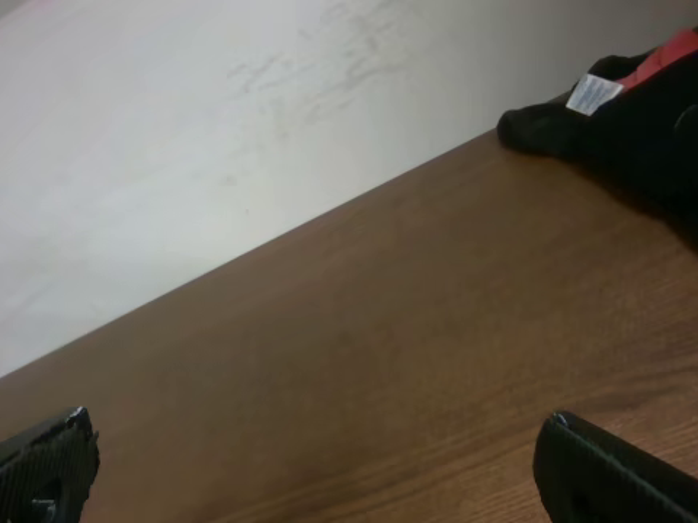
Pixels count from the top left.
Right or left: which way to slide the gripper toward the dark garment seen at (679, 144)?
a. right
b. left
a.
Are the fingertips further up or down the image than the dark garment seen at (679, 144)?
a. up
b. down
b.
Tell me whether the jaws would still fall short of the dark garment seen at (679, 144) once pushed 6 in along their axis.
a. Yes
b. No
a.
